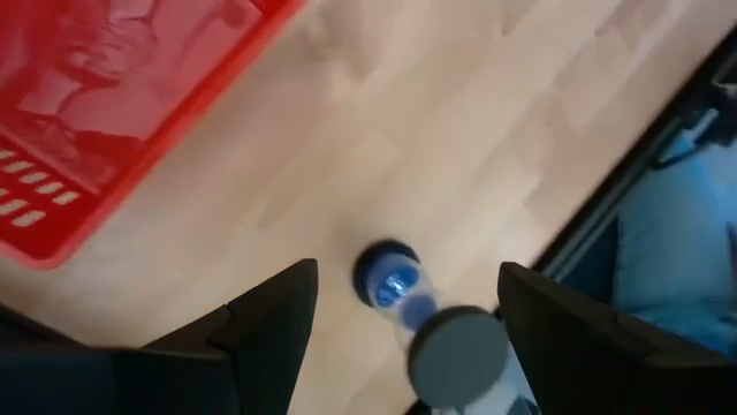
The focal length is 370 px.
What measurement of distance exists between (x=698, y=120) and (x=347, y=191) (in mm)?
284

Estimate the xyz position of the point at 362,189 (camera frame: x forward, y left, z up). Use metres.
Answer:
(0.228, 0.006, 0.013)

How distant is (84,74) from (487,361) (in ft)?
0.725

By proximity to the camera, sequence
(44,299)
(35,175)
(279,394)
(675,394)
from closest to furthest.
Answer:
1. (675,394)
2. (279,394)
3. (35,175)
4. (44,299)

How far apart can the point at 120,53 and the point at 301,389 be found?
8.54 inches

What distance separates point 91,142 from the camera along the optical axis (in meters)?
0.174

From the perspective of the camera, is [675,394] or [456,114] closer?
[675,394]

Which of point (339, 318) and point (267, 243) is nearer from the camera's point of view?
point (267, 243)

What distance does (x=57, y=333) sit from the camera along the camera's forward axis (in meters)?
0.190

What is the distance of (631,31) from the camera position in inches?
10.49

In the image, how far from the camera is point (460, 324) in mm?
151

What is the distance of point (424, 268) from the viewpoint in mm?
256

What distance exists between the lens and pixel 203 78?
18.4 cm

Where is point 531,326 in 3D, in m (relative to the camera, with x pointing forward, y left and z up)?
(0.088, -0.038, -0.027)

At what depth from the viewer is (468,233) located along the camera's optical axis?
26.1 cm

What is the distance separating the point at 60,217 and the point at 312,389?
0.176 metres

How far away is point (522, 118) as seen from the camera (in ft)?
0.830
